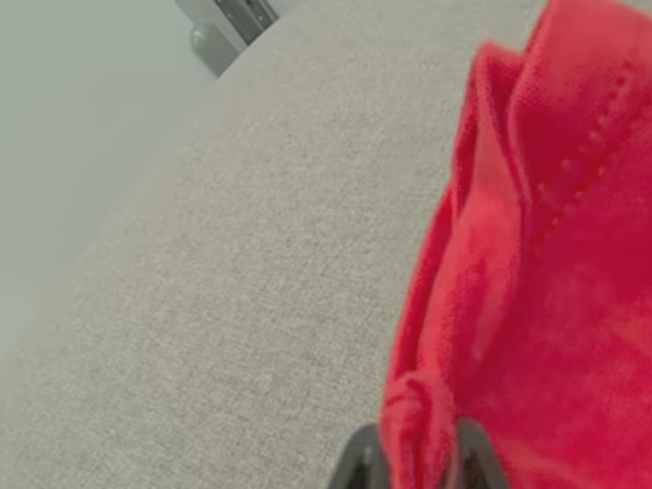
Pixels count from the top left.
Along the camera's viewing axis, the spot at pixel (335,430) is 0.265 m out.
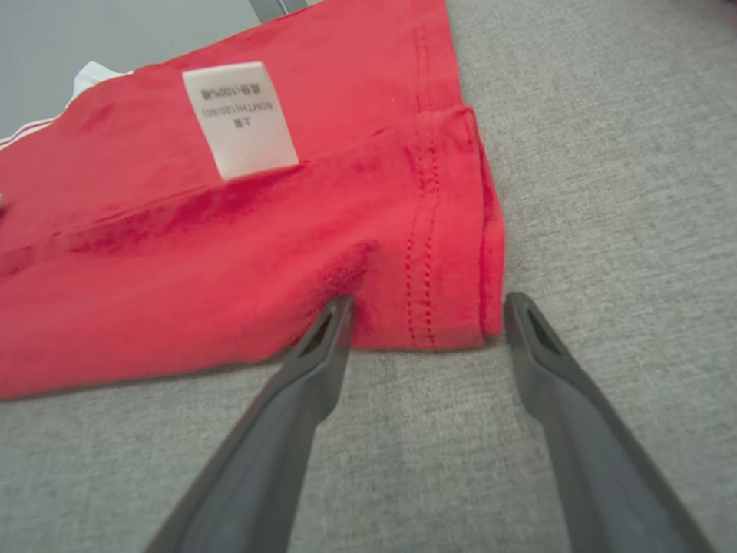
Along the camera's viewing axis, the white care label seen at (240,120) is 0.118 m out.
